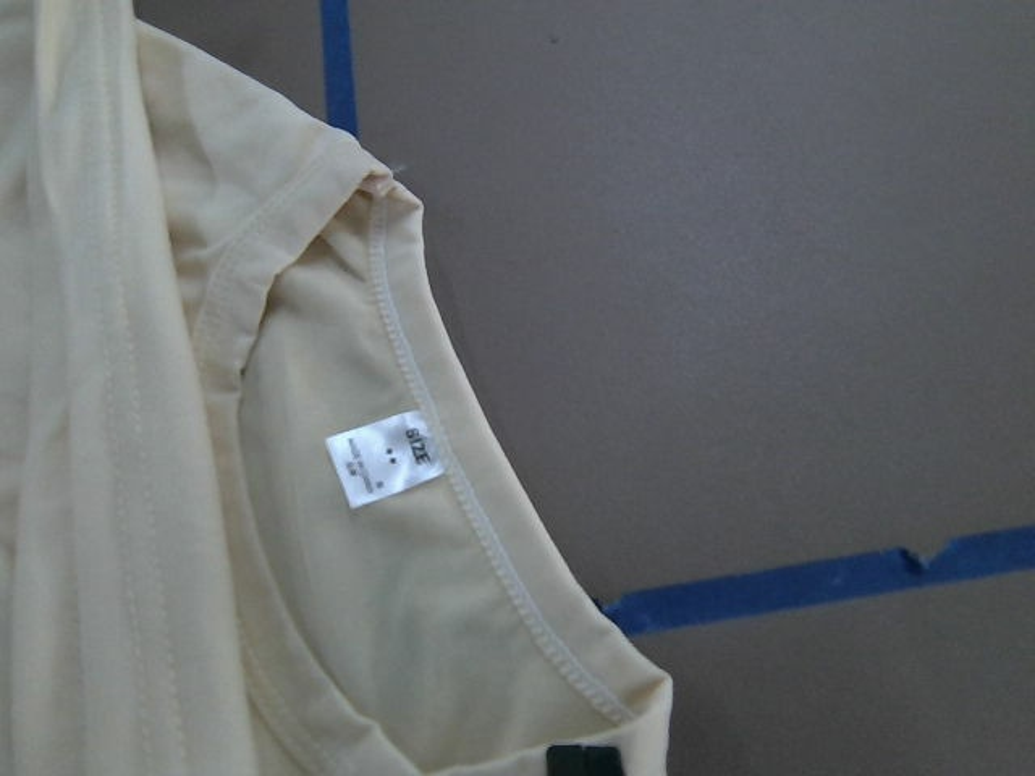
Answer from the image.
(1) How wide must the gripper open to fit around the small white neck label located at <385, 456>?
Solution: Approx. 2.6 centimeters
